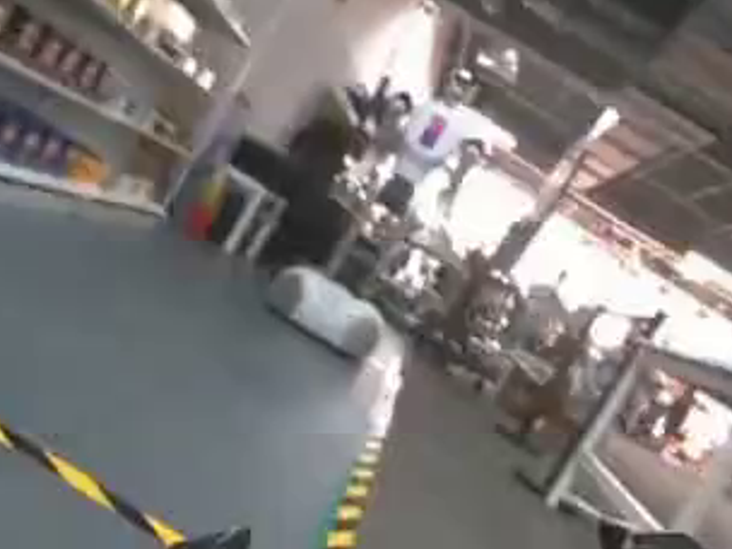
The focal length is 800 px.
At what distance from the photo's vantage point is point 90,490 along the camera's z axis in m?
1.28

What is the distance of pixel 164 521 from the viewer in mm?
1333

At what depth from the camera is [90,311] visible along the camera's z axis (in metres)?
2.31

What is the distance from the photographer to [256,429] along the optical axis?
2.14 meters

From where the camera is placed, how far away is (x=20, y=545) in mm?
1020

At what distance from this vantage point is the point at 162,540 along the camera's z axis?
1261 millimetres

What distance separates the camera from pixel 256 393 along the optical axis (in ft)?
8.26

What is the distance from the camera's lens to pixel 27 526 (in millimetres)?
1077

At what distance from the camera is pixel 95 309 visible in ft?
7.79
